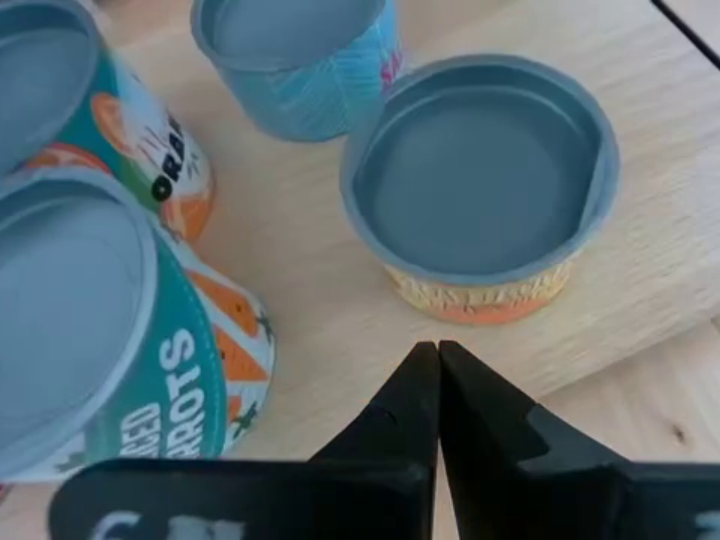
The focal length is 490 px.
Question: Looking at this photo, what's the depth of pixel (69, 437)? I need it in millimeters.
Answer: 85 millimeters

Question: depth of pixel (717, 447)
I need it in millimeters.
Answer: 145 millimeters

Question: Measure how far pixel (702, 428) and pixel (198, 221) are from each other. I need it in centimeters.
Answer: 17.7 centimeters

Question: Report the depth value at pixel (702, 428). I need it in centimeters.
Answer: 14.8 centimeters

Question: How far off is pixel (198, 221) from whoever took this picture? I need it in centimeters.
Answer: 16.3 centimeters

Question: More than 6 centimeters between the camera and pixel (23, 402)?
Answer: yes

